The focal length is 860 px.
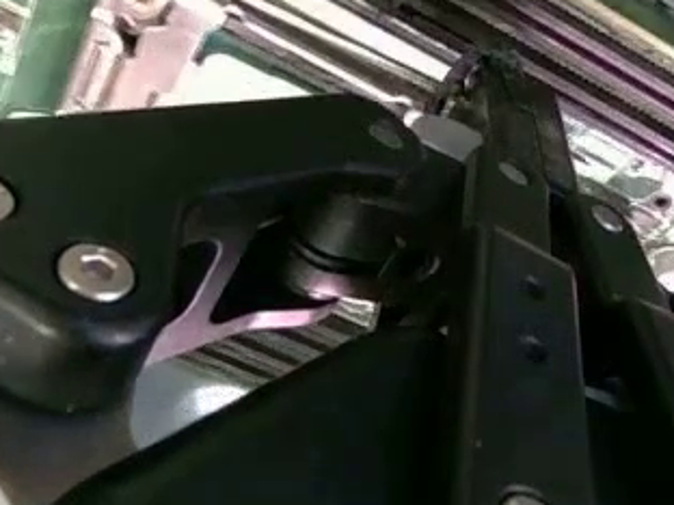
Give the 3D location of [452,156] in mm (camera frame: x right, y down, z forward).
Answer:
(17, -14, 123)

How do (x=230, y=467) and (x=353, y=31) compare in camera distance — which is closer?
(x=230, y=467)

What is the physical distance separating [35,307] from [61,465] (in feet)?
0.043

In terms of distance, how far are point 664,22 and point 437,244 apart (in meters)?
0.051

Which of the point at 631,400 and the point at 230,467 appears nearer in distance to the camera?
the point at 230,467

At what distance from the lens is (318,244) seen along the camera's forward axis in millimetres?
112

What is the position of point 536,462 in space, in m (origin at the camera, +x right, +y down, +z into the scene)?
(0.017, 0.017, 0.071)

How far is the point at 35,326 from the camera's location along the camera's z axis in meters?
0.073

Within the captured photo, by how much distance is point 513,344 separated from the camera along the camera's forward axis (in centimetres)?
8.3

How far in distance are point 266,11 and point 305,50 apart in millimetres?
10

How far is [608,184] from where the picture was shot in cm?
18.0

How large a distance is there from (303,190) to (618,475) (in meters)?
0.047

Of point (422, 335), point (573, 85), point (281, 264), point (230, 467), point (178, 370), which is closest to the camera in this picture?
point (230, 467)

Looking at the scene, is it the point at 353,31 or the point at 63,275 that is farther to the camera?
the point at 353,31

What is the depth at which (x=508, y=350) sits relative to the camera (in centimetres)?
8.2

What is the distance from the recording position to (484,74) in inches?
5.74

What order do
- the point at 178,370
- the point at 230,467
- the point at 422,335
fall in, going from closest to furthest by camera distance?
the point at 230,467, the point at 422,335, the point at 178,370

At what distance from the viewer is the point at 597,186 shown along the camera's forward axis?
0.181 m

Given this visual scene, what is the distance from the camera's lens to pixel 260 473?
0.071 meters

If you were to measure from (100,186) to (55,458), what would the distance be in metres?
0.026

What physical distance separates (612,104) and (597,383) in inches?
3.15

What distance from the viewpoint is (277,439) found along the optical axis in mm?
74

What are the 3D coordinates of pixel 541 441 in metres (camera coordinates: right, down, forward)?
(0.017, 0.016, 0.073)
